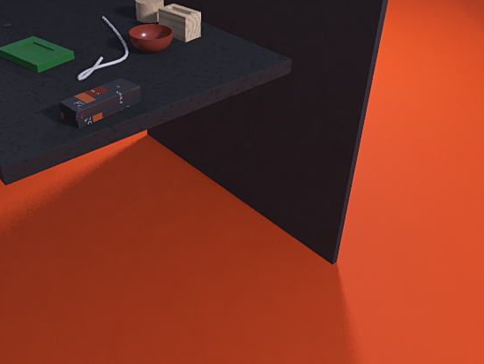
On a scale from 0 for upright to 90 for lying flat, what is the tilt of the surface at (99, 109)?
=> Roughly 1 degree.
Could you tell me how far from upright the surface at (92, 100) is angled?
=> Roughly 88 degrees.
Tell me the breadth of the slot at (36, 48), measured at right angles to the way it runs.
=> Roughly 1.3 inches.
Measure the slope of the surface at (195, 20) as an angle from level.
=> Roughly 90 degrees.
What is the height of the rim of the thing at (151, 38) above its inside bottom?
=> Roughly 1.3 inches.
